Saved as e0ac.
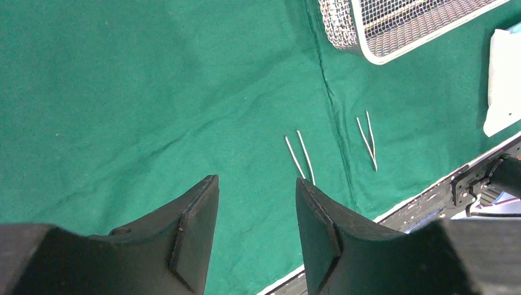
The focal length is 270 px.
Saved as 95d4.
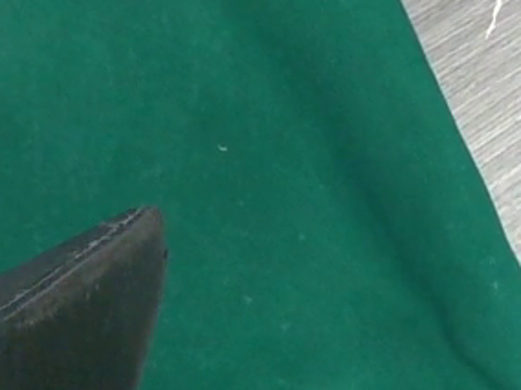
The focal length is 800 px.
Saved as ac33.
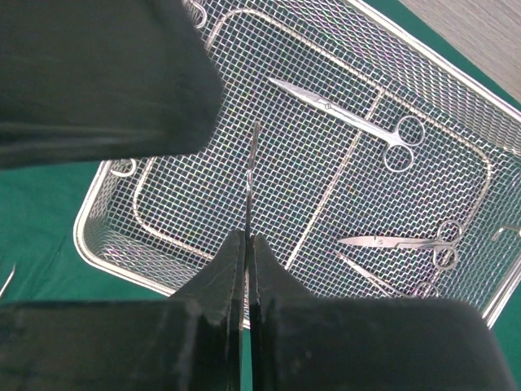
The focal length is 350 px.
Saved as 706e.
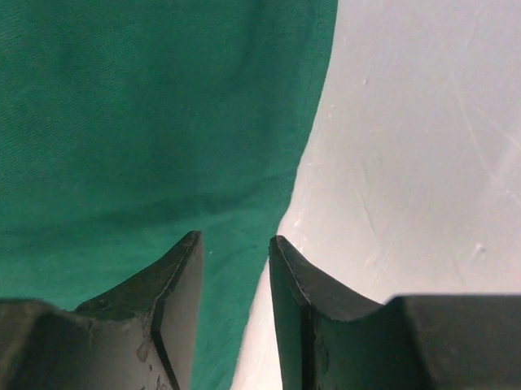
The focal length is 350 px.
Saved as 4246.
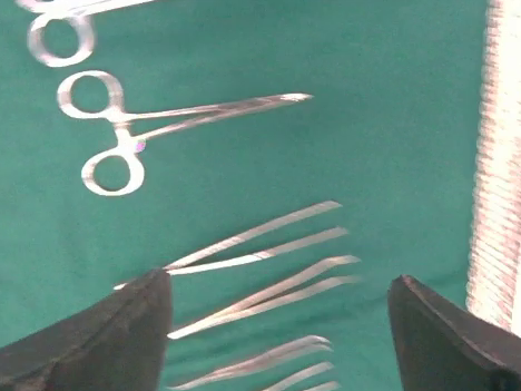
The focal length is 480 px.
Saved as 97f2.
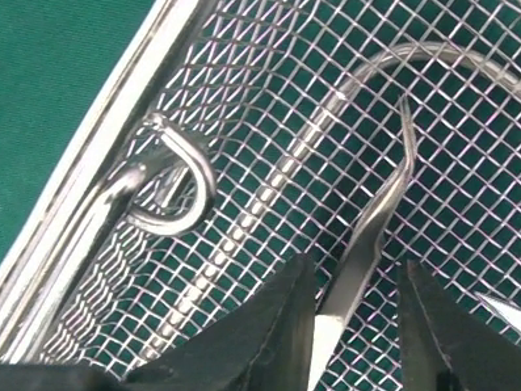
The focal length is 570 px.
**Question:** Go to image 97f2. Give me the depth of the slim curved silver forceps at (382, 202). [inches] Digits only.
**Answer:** 5.6

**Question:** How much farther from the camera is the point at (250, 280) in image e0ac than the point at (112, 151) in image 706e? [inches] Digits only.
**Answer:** 10.9

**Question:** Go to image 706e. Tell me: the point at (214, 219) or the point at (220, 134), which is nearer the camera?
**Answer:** point at (220, 134)

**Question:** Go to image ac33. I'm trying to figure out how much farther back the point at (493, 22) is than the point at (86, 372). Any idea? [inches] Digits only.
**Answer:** 12.2

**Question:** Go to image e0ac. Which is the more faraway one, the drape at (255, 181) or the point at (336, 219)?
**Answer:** drape at (255, 181)

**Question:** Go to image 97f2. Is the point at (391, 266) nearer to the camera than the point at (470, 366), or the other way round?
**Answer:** point at (470, 366)

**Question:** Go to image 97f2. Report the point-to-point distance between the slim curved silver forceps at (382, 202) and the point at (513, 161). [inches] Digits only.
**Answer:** 1.4

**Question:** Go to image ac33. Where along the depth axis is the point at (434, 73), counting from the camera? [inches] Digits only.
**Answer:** 11.1

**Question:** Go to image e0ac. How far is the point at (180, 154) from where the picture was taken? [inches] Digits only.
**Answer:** 11.2

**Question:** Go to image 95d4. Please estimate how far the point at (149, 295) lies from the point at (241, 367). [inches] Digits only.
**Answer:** 4.7

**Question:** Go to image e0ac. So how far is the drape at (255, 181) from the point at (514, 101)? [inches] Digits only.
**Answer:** 15.9

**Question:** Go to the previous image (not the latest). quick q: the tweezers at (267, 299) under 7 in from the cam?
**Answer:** No.

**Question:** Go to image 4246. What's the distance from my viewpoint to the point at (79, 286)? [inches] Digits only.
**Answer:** 10.7

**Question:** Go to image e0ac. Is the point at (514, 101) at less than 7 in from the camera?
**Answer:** No.

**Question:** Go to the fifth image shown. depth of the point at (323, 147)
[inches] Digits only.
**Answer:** 10.7

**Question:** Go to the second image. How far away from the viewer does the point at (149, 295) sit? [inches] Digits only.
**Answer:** 5.9

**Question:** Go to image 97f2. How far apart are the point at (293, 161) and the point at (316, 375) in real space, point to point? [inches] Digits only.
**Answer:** 2.4

